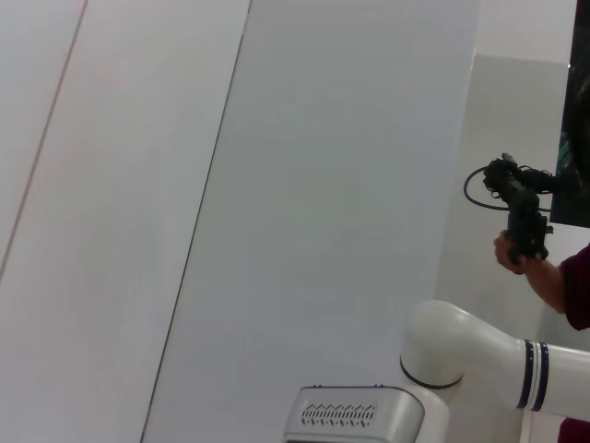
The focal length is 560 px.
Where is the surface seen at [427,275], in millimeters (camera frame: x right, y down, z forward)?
(206, 77, 839)

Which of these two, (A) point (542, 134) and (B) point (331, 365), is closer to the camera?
(B) point (331, 365)

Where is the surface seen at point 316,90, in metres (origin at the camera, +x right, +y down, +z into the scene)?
(0.046, -0.221, 0.934)

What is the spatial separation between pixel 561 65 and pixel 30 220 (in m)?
1.790

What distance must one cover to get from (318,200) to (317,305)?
166 mm

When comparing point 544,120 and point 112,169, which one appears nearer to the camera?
point 112,169

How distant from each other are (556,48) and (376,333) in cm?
145.8

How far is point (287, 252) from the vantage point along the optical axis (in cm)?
88.3

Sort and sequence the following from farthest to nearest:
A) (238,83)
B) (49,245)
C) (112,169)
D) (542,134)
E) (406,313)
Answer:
(542,134), (238,83), (406,313), (112,169), (49,245)

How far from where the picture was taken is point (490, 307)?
67.68 inches

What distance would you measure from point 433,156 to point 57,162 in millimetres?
553

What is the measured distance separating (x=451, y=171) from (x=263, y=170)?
297mm

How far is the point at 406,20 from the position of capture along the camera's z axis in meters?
0.935

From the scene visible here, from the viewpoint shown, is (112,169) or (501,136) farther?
(501,136)

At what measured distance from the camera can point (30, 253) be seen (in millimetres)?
556

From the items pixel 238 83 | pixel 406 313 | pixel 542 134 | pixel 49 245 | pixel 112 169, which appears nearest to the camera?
pixel 49 245

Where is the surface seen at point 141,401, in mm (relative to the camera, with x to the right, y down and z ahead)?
(-218, 264, 839)

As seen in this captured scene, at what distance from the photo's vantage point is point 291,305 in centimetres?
86.5

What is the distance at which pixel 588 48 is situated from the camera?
14.384 feet

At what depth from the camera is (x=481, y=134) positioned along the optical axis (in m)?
1.832

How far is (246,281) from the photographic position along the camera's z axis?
88.4cm

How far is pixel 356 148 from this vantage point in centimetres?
90.1

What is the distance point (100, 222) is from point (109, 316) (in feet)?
0.422
